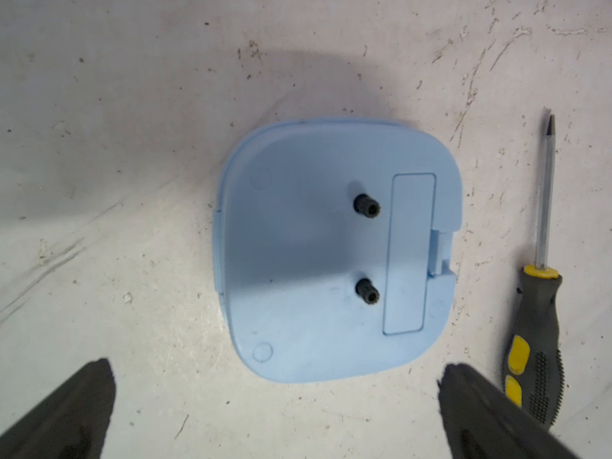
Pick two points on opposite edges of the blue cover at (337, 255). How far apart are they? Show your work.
Actual size: about 9.0 cm
Edges: (337, 119), (337, 378)
Size in the image = 378 - 119 = 259 px
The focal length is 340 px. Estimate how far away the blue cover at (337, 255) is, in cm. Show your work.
Distance from the camera = focal length * actual size / size in the image = 340 * 9.0 / 259 = 11.8 cm
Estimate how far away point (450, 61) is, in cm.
15.6
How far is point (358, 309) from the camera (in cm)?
12.6
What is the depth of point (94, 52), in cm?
12.7
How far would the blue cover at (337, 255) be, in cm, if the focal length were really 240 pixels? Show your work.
Distance from the camera = focal length * actual size / size in the image = 240 * 9.0 / 259 = 8.3 cm
